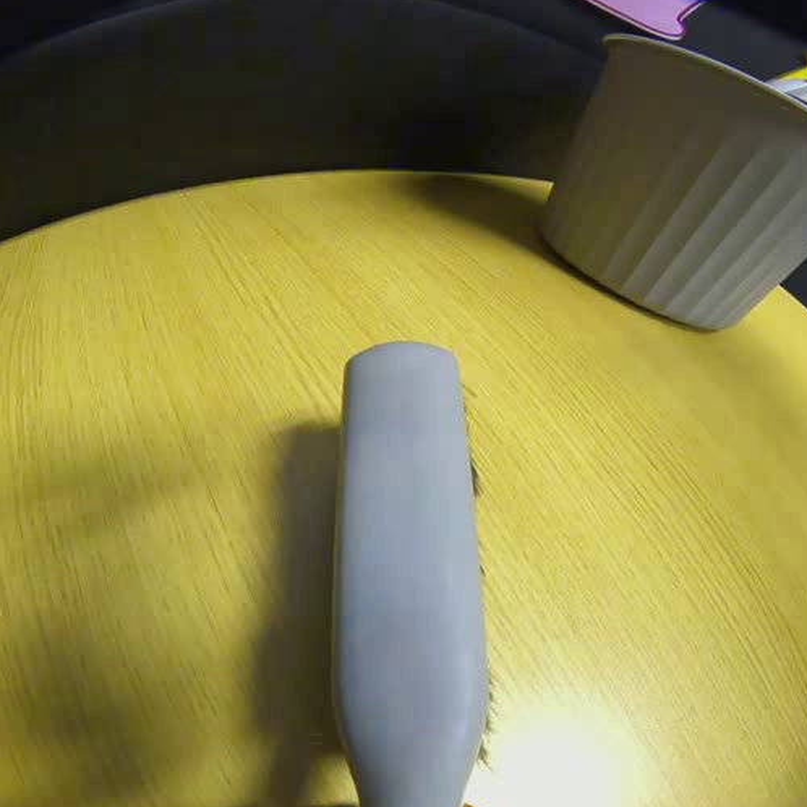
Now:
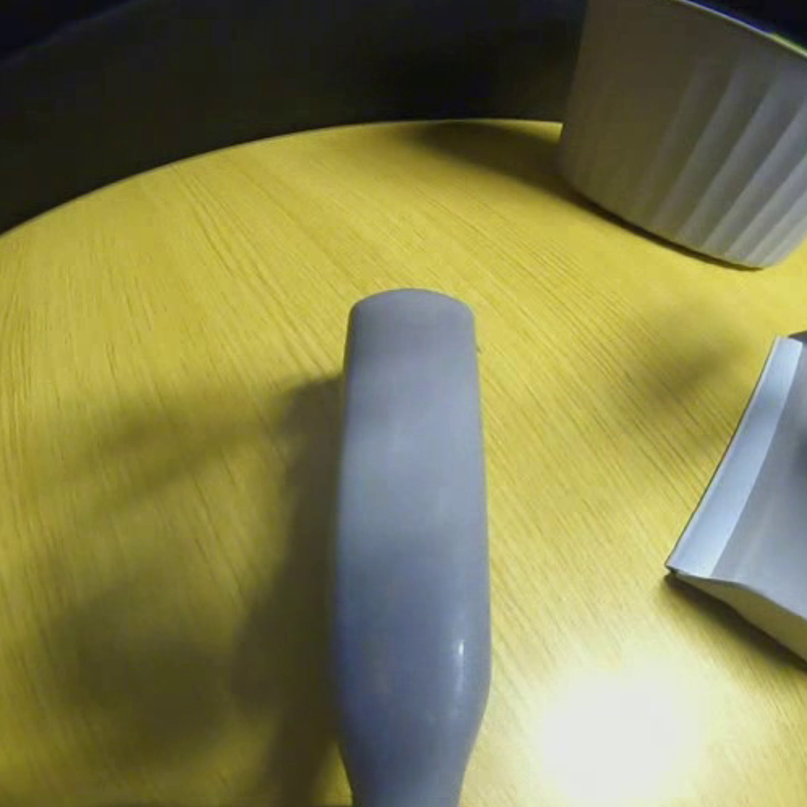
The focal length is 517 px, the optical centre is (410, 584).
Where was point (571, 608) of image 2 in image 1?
[554, 625]
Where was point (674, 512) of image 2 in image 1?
[639, 545]
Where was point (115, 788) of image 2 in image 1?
[109, 792]
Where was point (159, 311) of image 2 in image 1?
[174, 332]
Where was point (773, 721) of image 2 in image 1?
[737, 731]
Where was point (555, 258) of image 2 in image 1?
[537, 316]
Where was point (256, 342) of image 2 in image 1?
[269, 371]
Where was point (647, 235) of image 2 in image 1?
[616, 297]
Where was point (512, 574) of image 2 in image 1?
[502, 593]
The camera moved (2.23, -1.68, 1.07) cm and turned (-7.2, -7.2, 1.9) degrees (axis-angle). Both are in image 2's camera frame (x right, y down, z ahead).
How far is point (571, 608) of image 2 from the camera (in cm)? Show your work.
Match in image 1: (554, 625)
Lens distortion: small
With the camera's turn undone = (554, 625) rotated by (7.2, 7.2, -1.9) degrees = (627, 554)
Shift in x = 627 - 571 = 56 px
Pixels from centre = 627 - 410 = 217 px
Depth = (focal length * move right - pixels from centre * move ahead) / shift = (517 * 2.23 - 217 * 1.07) / 56 = (1152.91 - 232.19) / 56 = 920.72 / 56 = 16.4 cm
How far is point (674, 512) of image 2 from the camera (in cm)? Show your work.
Match in image 1: (639, 545)
Lens distortion: too large to triangulate
Estimated depth ~ 18.0 cm
